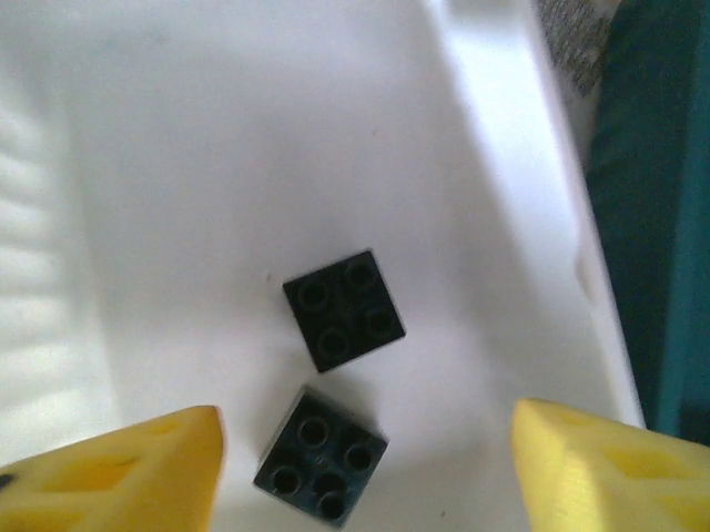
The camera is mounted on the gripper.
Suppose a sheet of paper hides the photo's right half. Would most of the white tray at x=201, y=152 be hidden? no
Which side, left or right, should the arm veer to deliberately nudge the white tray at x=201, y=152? left
